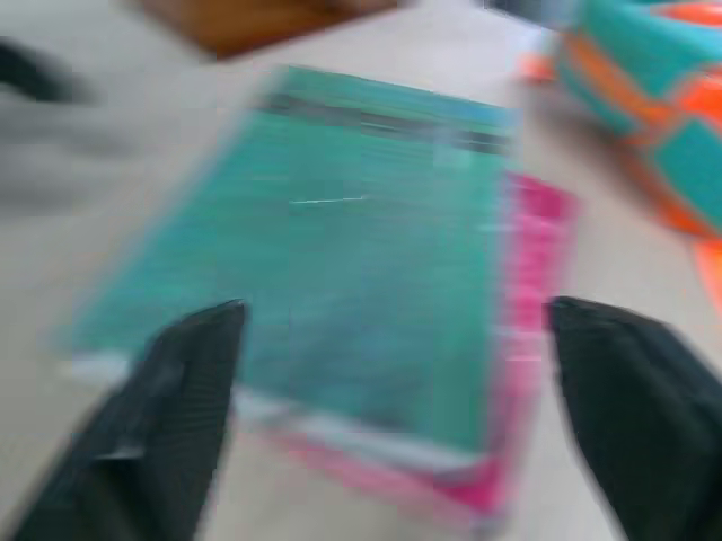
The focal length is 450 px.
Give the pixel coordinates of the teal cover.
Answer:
(340, 248)

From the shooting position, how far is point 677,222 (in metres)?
0.279

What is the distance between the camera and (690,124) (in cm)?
24.8

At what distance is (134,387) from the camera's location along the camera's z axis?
64mm

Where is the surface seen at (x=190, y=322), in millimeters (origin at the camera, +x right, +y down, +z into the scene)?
(-30, 10, 82)

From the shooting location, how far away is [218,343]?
3.19 inches

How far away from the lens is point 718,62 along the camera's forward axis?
0.233 meters

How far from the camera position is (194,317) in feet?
0.279

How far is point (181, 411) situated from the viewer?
66 mm

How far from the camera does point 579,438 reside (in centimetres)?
8.5

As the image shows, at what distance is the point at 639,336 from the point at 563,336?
0.020 metres

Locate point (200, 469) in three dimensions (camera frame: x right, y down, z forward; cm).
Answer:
(-2.5, 3.2, 7.1)
